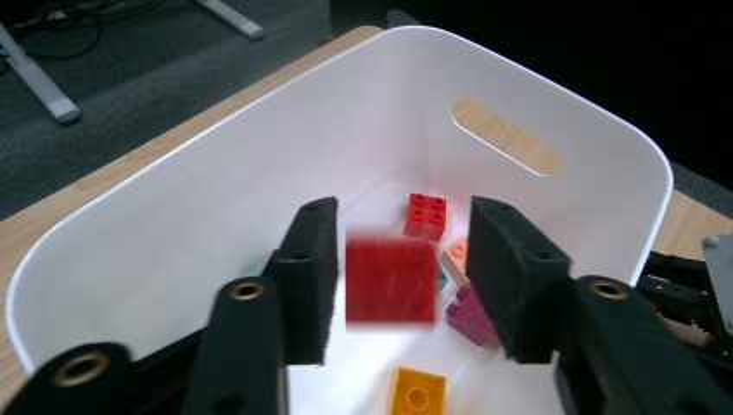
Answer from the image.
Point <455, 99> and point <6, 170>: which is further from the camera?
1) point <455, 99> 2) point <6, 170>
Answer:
2)
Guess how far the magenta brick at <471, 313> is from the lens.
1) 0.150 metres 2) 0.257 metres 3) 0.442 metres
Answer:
2)
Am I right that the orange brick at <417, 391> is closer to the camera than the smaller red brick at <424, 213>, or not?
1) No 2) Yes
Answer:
2)
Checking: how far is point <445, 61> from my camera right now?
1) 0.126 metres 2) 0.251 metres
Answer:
2)
